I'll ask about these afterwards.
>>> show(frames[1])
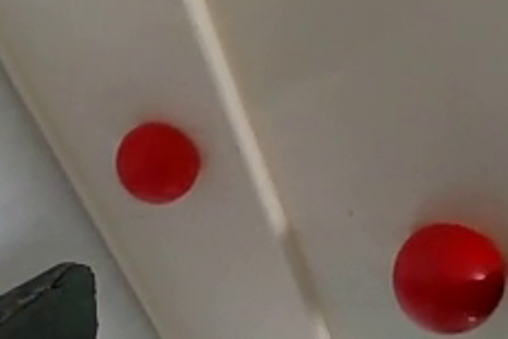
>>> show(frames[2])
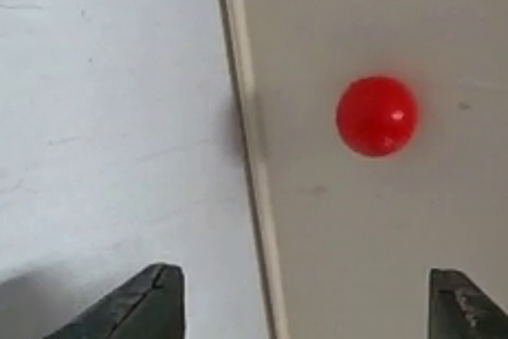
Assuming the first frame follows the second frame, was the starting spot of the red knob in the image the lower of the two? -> no
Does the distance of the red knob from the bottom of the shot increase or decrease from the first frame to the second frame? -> increase
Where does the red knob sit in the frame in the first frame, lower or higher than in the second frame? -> lower
